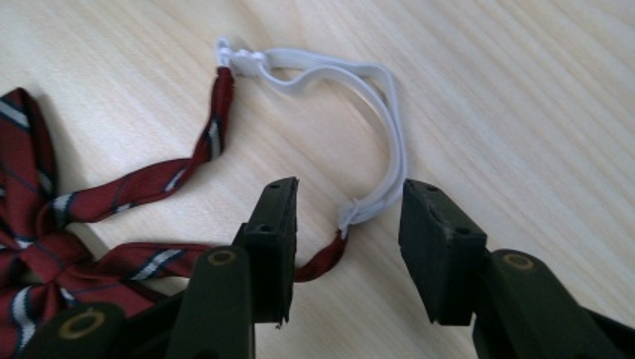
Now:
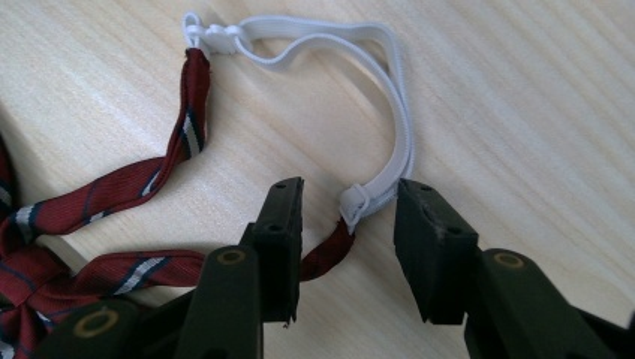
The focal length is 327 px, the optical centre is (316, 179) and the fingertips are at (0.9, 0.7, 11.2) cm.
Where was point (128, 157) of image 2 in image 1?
[156, 157]
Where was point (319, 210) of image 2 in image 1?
[321, 213]
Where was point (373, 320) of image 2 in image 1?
[367, 320]
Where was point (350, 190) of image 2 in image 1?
[348, 196]
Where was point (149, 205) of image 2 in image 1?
[169, 201]
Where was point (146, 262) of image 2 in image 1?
[163, 253]
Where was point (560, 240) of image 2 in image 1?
[539, 251]
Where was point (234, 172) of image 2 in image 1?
[248, 175]
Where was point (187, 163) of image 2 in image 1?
[208, 165]
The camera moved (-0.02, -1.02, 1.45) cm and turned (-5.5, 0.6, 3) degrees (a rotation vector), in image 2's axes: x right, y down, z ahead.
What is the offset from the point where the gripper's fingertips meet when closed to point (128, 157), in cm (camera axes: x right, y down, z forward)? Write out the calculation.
In image 1: (156, 157)
Lens distortion: small
Without the rotation = (156, 157) rotated by (5.5, -0.6, -3) degrees = (148, 134)
Parallax in y = 134 - 157 = -23 px
Pixels from centre = 134 - 179 = -45 px
Depth = (focal length × move down - pixels from centre × move ahead) / parallax = (327 × (-1.02) - (-45) × 1.45) / (-23) = (-333.54 - (-65.25)) / (-23) = -268.29 / (-23) = 11.7 cm
Right of the camera = (x - centre x) × depth / focal length = (128 - 316) × 11.7 / 327 = -6.7 cm
Down from the camera = (y - centre y) × depth / focal length = (157 - 179) × 11.7 / 327 = -0.8 cm
From the fingertips = (right, down, depth) - fingertips = (-6.7, -0.8, 11.7) - (0.9, 0.7, 11.2) = (-7.6, -1.5, 0.5) cm
Is that point where the fingertips would close? no
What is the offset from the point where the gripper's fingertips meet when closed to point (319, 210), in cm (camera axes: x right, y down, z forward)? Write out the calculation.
In image 1: (321, 213)
Lens distortion: small
Without the rotation = (321, 213) rotated by (5.5, -0.6, -3) degrees = (319, 181)
Parallax in y = 181 - 210 = -29 px
Pixels from centre = 181 - 179 = 2 px
Depth = (focal length × move down - pixels from centre × move ahead) / parallax = (327 × (-1.02) - 2 × 1.45) / (-29) = (-333.54 - 2.9) / (-29) = -336.44 / (-29) = 11.6 cm
Right of the camera = (x - centre x) × depth / focal length = (319 - 316) × 11.6 / 327 = 0.1 cm
Down from the camera = (y - centre y) × depth / focal length = (210 - 179) × 11.6 / 327 = 1.1 cm
From the fingertips = (right, down, depth) - fingertips = (0.1, 1.1, 11.6) - (0.9, 0.7, 11.2) = (-0.8, 0.4, 0.4) cm
Is that point where the fingertips would close? yes
